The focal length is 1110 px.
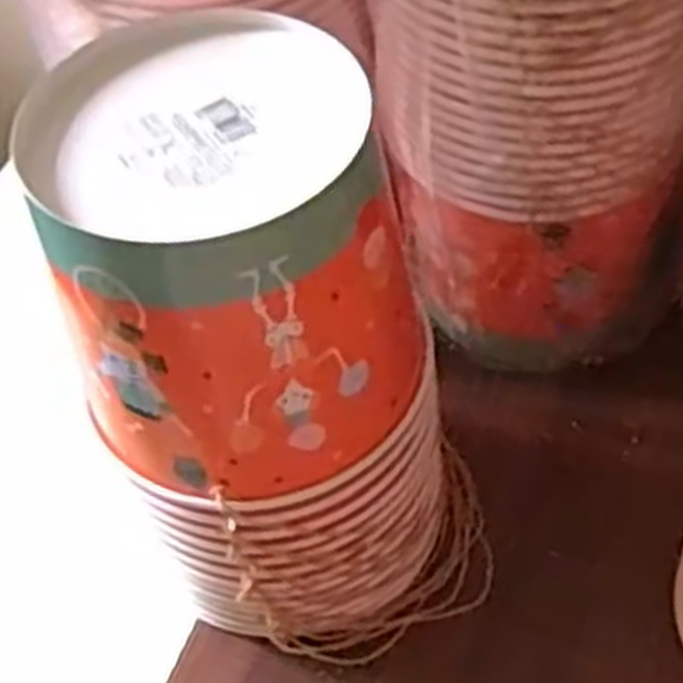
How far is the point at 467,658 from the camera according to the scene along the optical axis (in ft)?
1.824

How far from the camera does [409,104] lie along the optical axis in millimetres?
558

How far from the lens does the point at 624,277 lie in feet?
2.055

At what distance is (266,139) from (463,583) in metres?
0.266

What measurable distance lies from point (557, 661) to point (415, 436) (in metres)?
0.142

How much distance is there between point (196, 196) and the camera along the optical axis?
416 millimetres

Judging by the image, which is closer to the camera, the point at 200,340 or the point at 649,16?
the point at 200,340

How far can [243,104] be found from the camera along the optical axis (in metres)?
0.452

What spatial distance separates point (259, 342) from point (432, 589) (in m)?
0.222

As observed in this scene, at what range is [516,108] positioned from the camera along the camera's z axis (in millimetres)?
518

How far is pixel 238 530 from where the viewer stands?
48.3 centimetres

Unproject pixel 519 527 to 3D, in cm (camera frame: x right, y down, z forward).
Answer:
(9.9, 10.3, 60.3)

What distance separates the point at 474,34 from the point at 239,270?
6.73 inches

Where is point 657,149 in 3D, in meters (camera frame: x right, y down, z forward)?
(0.154, -0.092, 0.554)

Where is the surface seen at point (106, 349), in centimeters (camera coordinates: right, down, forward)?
(-9.0, 0.5, 44.1)

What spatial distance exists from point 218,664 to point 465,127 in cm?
29.1

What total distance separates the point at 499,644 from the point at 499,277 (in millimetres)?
200

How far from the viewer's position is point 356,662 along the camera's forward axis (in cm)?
55.7

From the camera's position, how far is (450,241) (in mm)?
610
